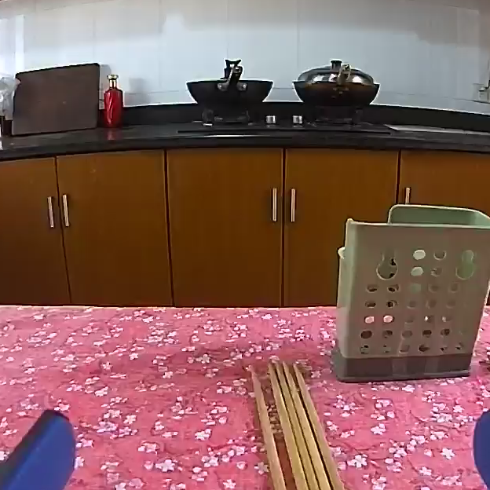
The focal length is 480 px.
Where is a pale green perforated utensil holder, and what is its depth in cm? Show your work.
Position in the image: (410, 304)
Endpoints: (413, 379), (423, 204)
Span in pixels = sqrt((423 - 413)^2 + (379 - 204)^2) = 175 px
Physical span: about 15.7 cm
Depth = focal length * physical span / span in pixels = 480 * 15.7 / 175 = 43.1 cm
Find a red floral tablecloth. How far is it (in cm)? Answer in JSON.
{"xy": [45, 367], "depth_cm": 40.6}
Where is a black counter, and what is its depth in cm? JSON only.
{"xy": [359, 135], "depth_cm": 151.5}
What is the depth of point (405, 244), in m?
0.367
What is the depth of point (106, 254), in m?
1.584
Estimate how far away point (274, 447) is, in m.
0.321
